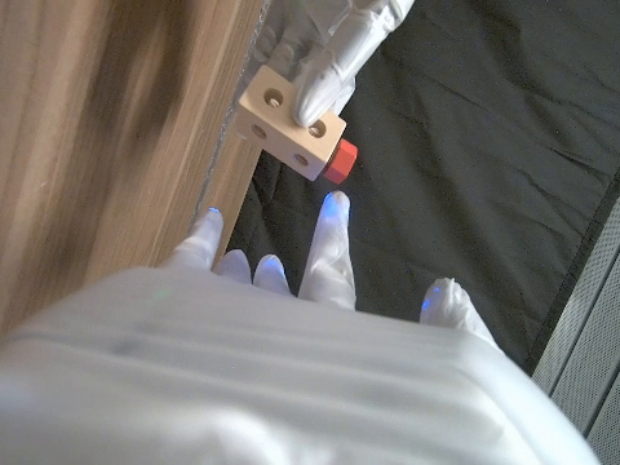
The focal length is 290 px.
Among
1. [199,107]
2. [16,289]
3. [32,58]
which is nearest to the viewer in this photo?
[32,58]

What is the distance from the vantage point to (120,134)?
22.7 centimetres

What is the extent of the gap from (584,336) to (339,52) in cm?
162.5

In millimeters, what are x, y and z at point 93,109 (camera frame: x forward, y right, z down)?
(194, -147, -77)

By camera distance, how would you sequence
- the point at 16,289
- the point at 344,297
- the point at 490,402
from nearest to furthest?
the point at 490,402 → the point at 344,297 → the point at 16,289

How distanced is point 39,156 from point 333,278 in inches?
7.46

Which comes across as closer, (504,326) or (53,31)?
(53,31)

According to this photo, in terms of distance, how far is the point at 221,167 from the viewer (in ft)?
1.502

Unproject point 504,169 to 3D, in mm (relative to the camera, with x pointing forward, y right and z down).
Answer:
(696, 458, -136)

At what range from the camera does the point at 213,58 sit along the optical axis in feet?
1.057

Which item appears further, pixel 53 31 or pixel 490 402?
pixel 53 31

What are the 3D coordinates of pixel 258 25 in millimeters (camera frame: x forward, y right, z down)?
(404, -71, -265)

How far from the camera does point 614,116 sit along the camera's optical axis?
0.697 meters

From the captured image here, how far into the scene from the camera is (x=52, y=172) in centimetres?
18.1

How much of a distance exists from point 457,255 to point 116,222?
2.296 ft

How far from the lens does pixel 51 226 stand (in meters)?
0.194

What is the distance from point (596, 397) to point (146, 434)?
175.6 cm

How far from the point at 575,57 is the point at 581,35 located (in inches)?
1.76

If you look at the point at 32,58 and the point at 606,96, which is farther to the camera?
the point at 606,96

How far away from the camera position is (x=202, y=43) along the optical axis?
28.9 centimetres

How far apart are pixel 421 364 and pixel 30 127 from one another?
8.69 inches

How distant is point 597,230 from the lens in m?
0.713

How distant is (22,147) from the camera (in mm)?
158
